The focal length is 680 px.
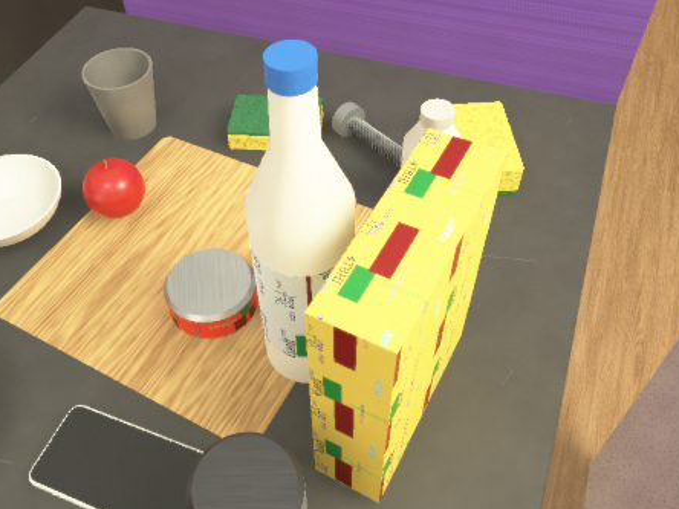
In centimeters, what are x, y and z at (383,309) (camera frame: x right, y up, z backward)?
(2.3, -3.0, -36.8)

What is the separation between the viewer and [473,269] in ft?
1.69

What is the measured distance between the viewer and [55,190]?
0.70 m

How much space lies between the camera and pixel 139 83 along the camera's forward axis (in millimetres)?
729

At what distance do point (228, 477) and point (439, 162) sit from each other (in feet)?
0.79

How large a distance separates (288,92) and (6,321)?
40.8cm

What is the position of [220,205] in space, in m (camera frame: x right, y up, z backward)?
(-0.127, 0.052, -0.717)

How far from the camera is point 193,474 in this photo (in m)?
0.42

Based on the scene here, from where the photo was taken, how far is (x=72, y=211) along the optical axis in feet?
2.34

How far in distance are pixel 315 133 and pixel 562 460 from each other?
126.6 centimetres

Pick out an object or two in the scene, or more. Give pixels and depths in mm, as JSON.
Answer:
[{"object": "cup", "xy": [126, 103], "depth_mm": 738}, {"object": "bolt", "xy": [355, 126], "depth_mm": 761}, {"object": "phone", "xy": [121, 474], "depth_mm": 520}, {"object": "can", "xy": [211, 292], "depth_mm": 600}]

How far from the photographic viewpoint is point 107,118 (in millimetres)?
763

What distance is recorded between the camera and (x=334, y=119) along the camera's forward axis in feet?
2.51

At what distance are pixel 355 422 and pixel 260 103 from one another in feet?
1.51

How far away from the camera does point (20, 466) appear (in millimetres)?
531
